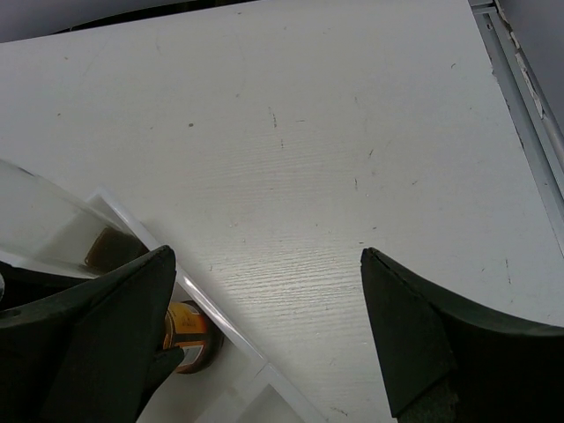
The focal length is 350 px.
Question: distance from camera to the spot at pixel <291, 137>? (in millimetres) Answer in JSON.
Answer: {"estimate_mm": 426}

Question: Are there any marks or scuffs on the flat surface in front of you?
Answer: Yes, there are small dark marks and scratches scattered over it.

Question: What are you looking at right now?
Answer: I see my two dark gripper fingers over a scuffed white surface, with a white plastic container at the lower left holding a rounded object with orange and dark parts.

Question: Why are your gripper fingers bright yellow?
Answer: They aren't yellow; they're black.

